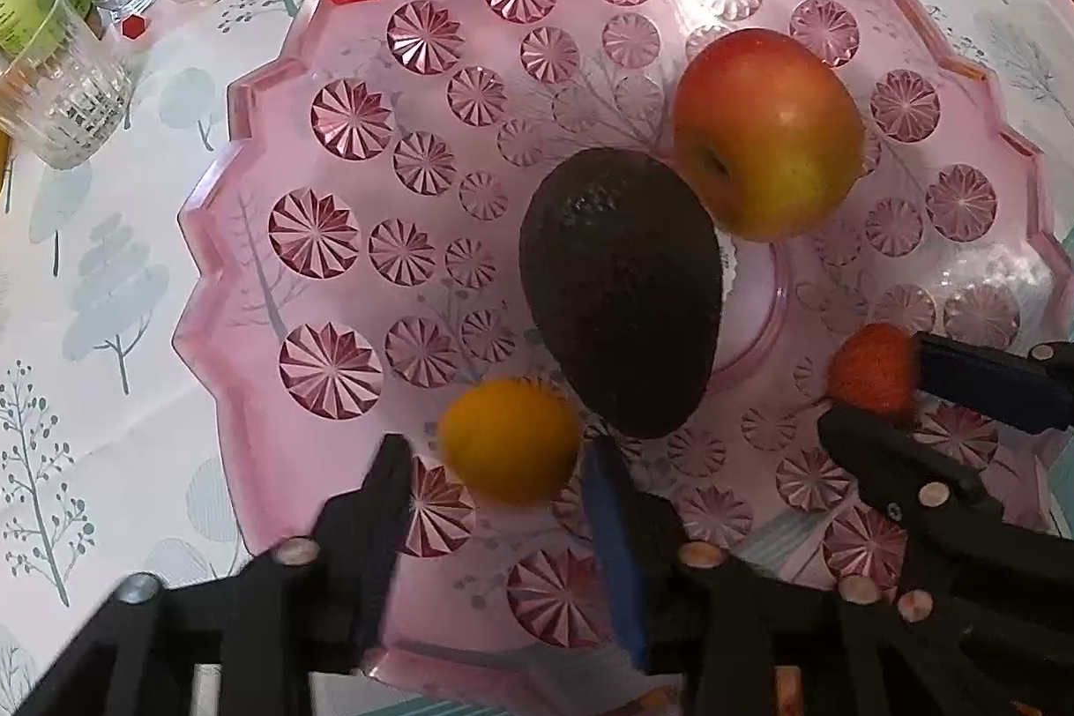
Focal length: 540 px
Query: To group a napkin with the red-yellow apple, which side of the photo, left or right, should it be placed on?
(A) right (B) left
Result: (A)
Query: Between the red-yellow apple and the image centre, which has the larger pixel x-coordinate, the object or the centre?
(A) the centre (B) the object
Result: (B)
